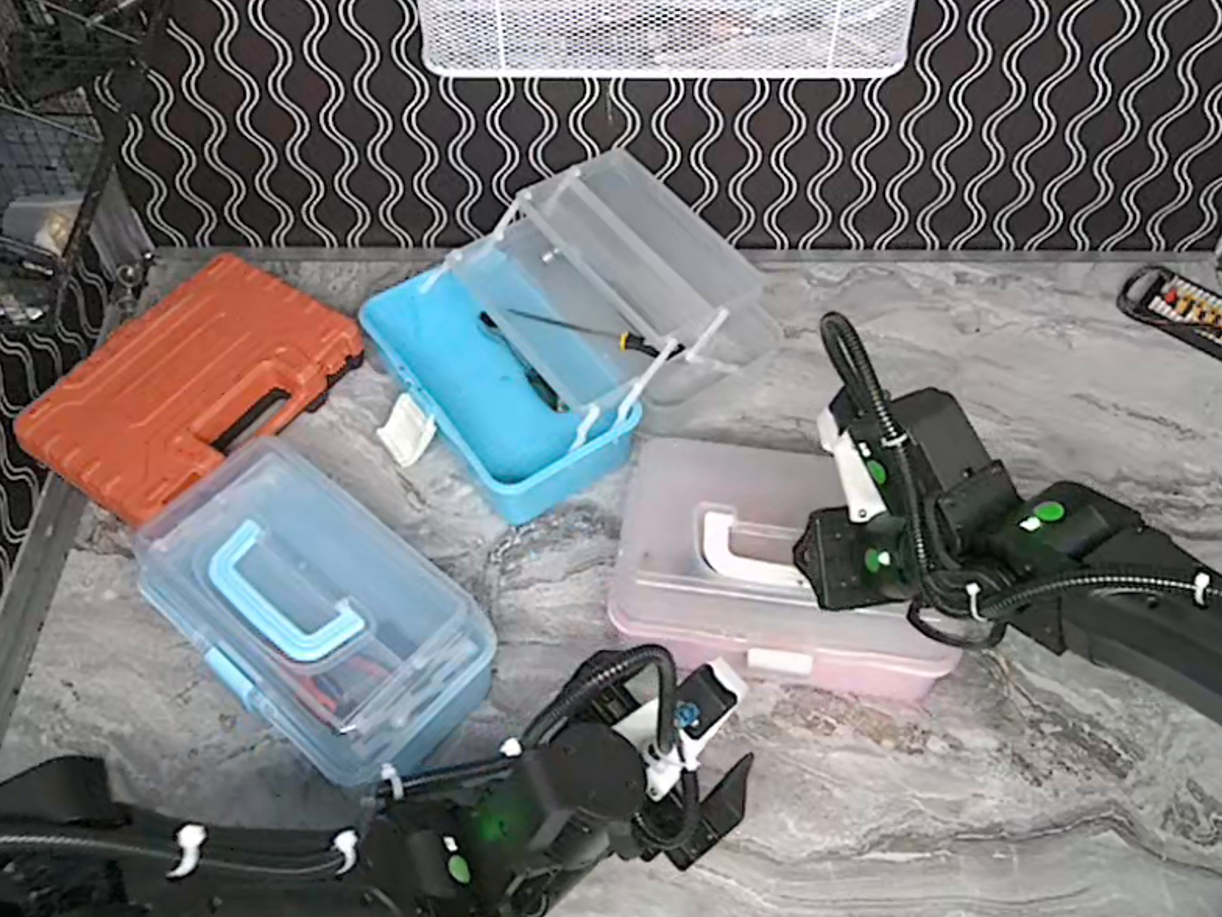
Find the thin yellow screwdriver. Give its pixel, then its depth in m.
(627, 342), 1.042 m
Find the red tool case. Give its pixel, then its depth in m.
(251, 351), 1.078 m
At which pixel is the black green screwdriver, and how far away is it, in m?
(496, 328), 1.060 m
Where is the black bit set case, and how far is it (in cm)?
(1186, 309), 116.4 cm
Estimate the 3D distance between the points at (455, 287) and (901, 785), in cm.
58.5
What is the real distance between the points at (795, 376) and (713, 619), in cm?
32.7
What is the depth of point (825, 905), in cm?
83.0
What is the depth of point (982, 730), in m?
0.913
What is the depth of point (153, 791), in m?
0.877
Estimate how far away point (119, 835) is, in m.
0.478
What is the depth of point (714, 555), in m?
0.862
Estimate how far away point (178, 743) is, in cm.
90.7
